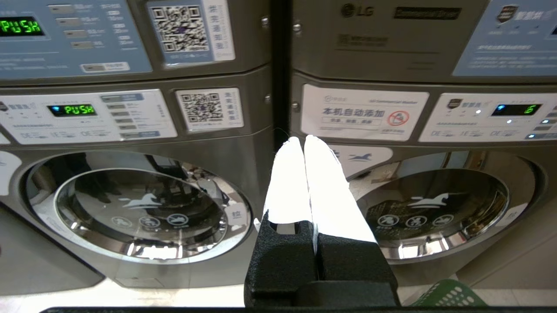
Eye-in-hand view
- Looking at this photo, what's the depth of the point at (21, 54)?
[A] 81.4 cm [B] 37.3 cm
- B
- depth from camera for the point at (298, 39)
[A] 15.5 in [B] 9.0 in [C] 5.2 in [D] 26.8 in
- A
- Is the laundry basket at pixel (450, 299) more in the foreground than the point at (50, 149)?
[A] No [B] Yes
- A
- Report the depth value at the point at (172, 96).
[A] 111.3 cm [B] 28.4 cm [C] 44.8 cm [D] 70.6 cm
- C
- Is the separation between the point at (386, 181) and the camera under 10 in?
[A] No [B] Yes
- A
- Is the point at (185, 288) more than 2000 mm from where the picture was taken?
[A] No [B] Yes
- A
